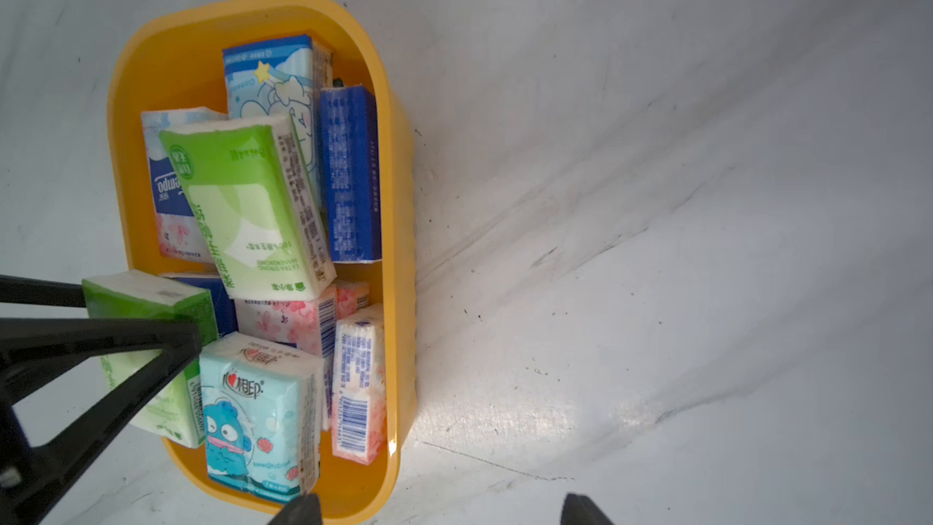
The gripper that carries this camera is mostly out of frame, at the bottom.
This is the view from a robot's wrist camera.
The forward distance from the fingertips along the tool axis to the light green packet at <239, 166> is 8.9 centimeters.
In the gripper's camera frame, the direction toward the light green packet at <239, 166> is up.
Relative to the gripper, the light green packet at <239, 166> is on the left.
